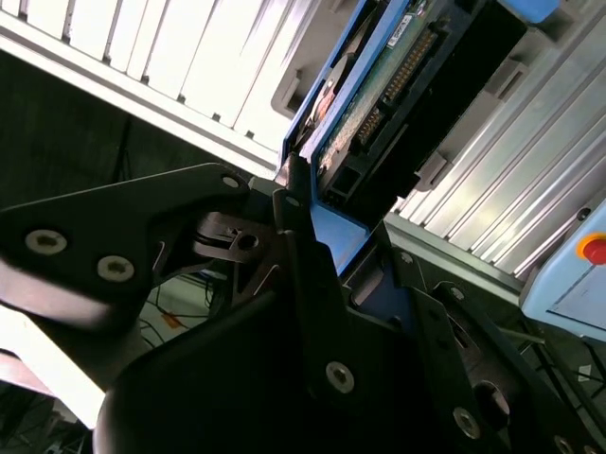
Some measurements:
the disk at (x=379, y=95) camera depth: 4.8 inches
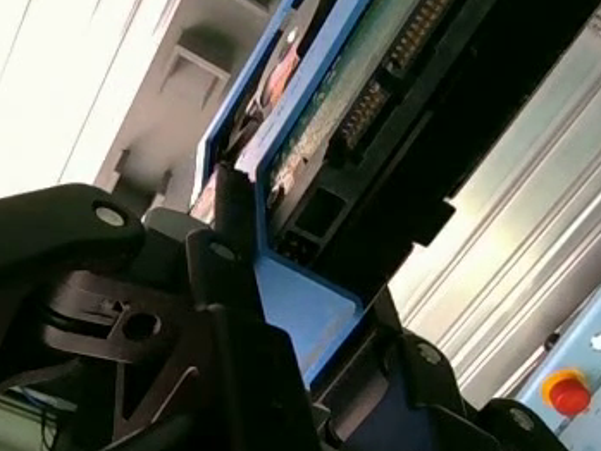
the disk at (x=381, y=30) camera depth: 5.2 inches
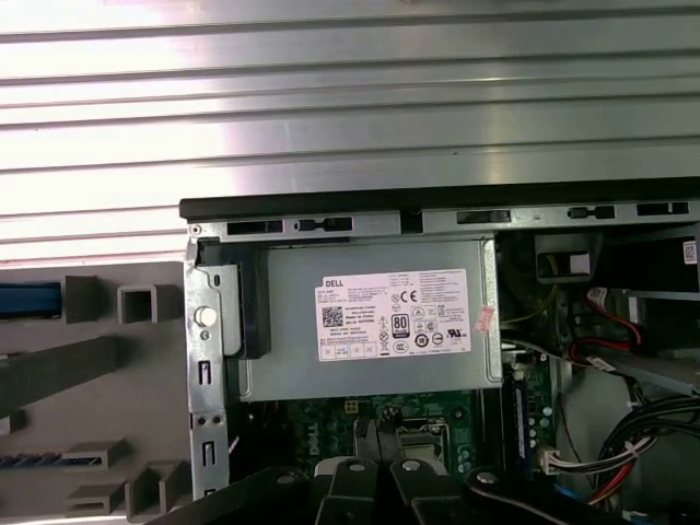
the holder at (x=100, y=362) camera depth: 13.4 inches
